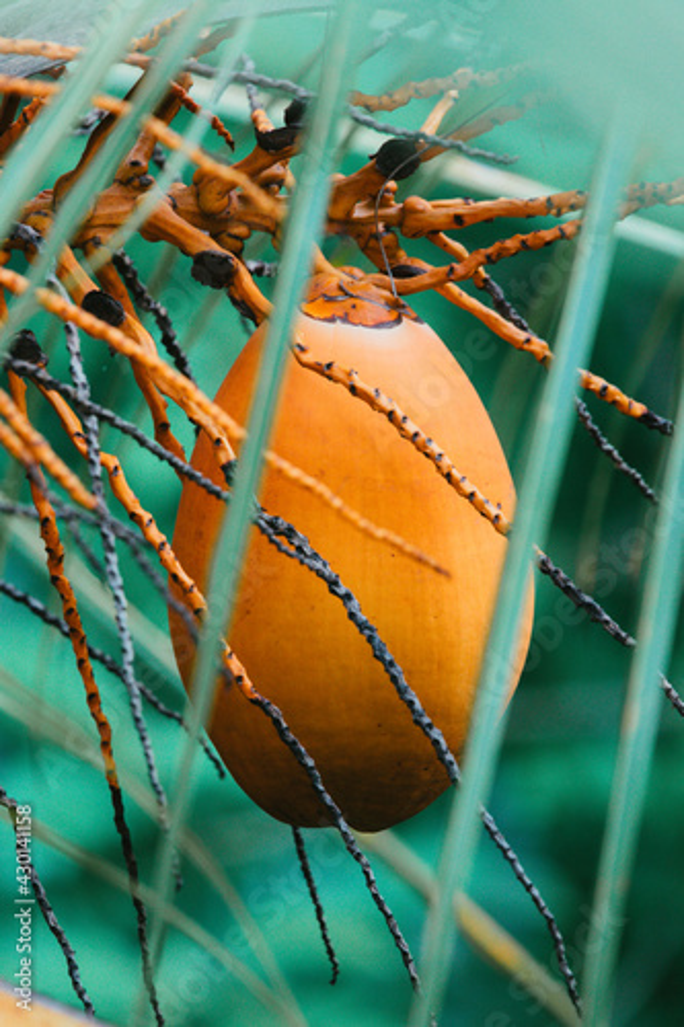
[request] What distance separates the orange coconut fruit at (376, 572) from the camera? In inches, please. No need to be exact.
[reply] Looks like 29 inches.
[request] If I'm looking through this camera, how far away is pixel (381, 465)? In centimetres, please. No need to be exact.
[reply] Estimated at 73 centimetres.
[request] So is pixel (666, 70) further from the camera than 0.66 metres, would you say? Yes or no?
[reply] No
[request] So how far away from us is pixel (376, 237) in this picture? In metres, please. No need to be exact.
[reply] The depth is 0.70 metres.
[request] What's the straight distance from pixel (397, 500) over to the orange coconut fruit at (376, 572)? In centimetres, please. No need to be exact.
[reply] Roughly 3 centimetres in a straight line.
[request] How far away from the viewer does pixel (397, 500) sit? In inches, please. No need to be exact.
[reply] 29 inches.
